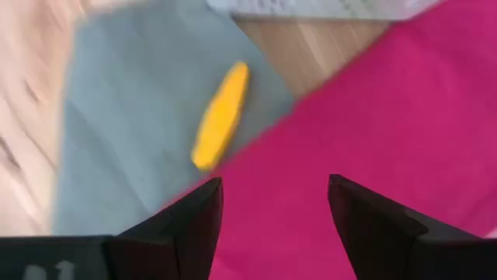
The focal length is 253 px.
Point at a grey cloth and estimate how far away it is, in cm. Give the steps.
Location: (125, 125)
Edge pixels: (59, 164), (238, 28)
Size in pixels = sqrt((238 - 59)^2 + (164 - 28)^2) = 225 px
True size: about 14.2 cm
Distance from the camera = focal length * true size / size in pixels = 253 * 14.2 / 225 = 16.0 cm
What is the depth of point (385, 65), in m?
0.14
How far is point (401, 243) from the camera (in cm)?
6.2
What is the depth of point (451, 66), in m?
0.14
